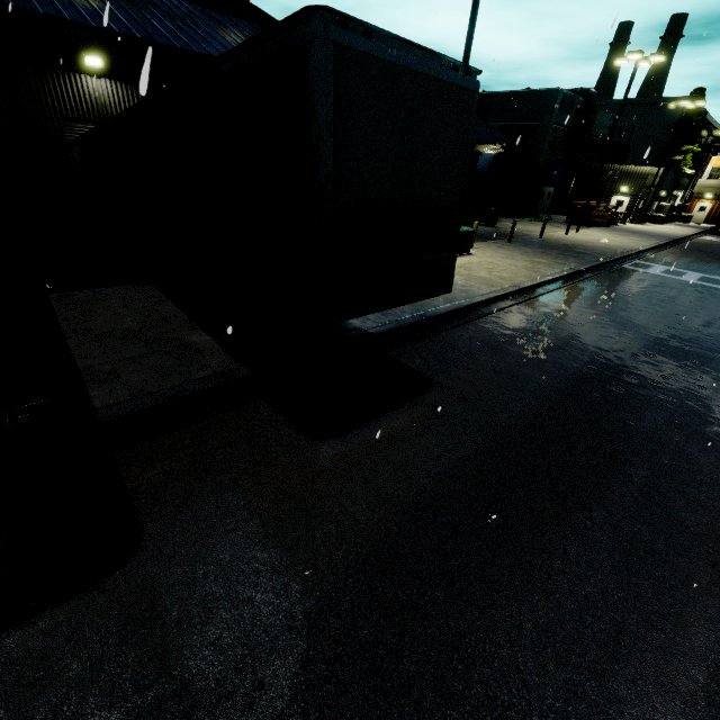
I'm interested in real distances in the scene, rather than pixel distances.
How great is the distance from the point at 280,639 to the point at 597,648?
8.95 feet

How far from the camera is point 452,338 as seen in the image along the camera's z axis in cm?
859

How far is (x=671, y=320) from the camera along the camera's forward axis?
36.6 ft

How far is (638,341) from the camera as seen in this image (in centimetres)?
938

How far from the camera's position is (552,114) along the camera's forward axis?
31.4 metres

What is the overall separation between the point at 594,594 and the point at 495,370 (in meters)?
4.38

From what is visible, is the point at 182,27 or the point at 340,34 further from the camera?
the point at 182,27

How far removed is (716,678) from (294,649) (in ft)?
11.5

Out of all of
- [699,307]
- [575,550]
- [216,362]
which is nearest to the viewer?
[575,550]

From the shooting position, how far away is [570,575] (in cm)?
367

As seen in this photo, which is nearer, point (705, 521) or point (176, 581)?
point (176, 581)

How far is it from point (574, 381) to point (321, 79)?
22.3 feet

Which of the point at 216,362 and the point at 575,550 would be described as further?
the point at 216,362

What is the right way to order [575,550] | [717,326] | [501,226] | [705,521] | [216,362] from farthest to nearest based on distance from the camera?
1. [501,226]
2. [717,326]
3. [216,362]
4. [705,521]
5. [575,550]

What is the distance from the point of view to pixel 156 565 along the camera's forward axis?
342 centimetres

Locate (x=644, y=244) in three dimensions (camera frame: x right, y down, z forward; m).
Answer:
(18.44, -7.49, 23.38)

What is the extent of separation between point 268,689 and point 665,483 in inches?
214

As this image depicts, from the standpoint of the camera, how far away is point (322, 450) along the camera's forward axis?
16.2 ft

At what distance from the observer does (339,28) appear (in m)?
3.19

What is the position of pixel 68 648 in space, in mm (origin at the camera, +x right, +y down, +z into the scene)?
(-2279, 2253, 2811)

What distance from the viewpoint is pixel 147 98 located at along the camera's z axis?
20.9 ft

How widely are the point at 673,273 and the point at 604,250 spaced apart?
3.69 m

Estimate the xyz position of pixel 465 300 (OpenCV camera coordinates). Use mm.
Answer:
(2974, -1670, 10180)
